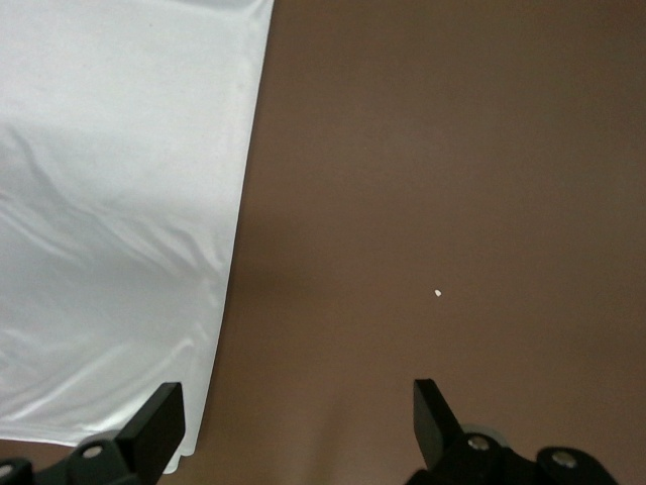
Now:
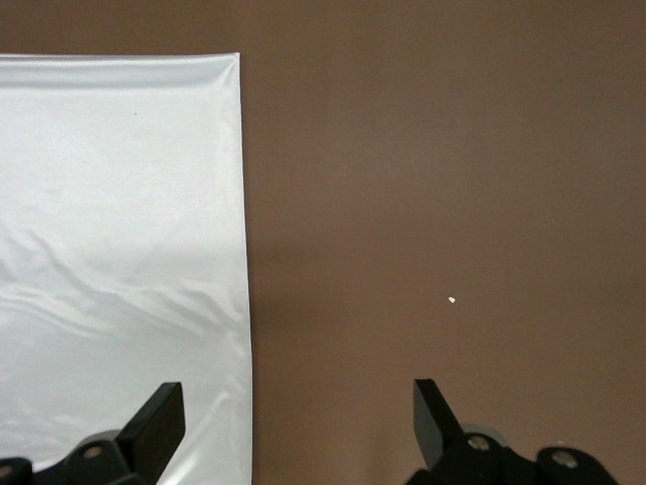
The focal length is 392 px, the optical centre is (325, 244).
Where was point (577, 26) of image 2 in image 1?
[632, 40]
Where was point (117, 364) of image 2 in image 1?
[82, 288]
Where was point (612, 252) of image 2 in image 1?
[605, 278]
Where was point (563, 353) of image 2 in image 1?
[534, 367]
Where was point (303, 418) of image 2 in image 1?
[263, 381]
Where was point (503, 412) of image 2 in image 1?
[462, 413]
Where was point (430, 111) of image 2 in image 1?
[461, 95]
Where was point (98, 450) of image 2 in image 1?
on the gripper
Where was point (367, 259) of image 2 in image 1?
[363, 234]
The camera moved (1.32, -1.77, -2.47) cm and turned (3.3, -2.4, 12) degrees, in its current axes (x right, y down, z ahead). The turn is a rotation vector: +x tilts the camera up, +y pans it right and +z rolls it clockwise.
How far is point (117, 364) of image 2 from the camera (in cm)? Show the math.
In image 1: (82, 288)
Lens distortion: small
Corrected for the turn = (82, 288) rotated by (-3.3, 2.4, -12) degrees = (118, 357)
Parallax in y = 357 - 364 = -7 px, too small to triangulate
Depth by eye ≈ 57.7 cm
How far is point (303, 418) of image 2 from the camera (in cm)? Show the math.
In image 1: (263, 381)
Lens distortion: small
Corrected for the turn = (263, 381) rotated by (-3.3, 2.4, -12) degrees = (311, 415)
Parallax in x = 311 - 303 = 8 px, too small to triangulate
Depth by eye ≈ 59.4 cm
